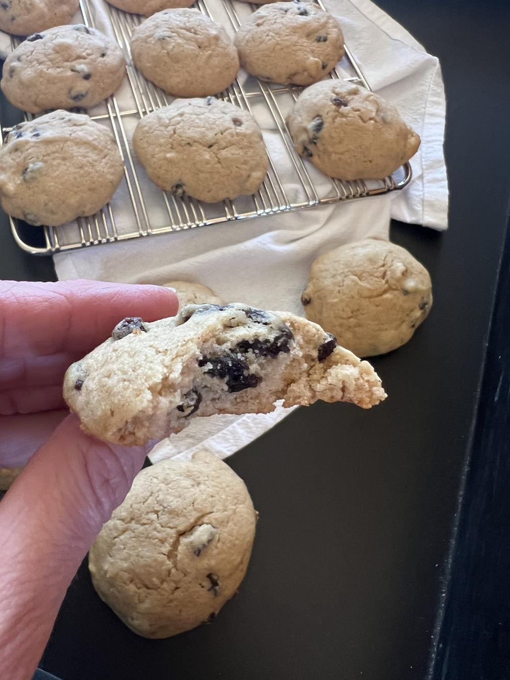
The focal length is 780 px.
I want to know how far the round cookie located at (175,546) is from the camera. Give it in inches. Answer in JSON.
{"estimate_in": 10.6}
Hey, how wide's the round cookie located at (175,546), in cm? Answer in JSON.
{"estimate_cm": 6.6}
